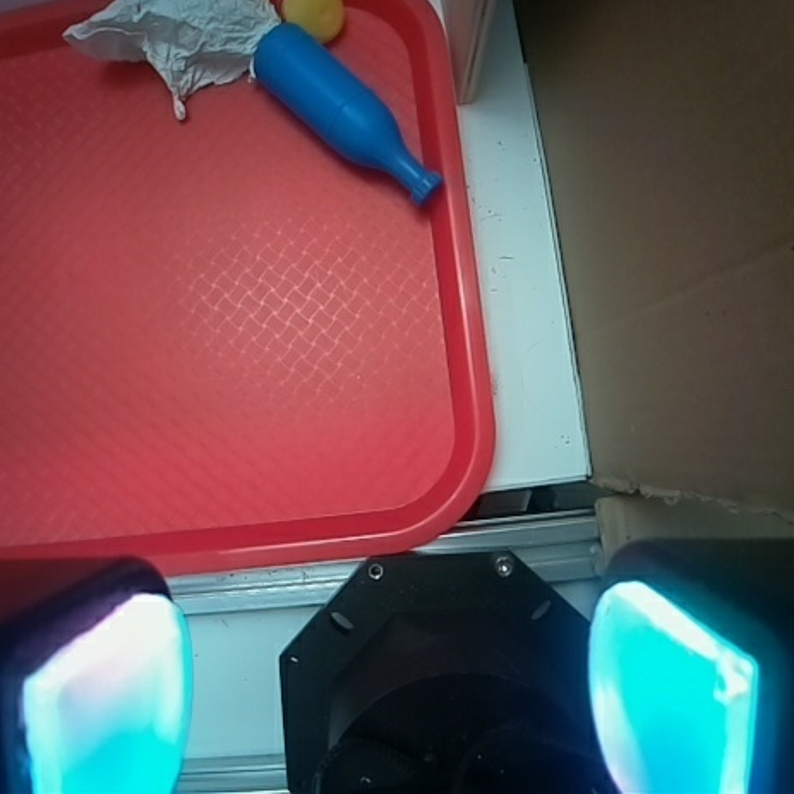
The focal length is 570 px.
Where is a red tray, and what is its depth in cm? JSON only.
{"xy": [192, 402], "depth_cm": 28.4}
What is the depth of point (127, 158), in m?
0.29
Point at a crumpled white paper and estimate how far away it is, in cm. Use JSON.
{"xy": [186, 24], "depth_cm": 26.0}
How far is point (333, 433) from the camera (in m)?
0.28
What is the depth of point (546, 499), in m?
0.28
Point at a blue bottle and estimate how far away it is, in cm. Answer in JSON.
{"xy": [345, 112], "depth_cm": 26.4}
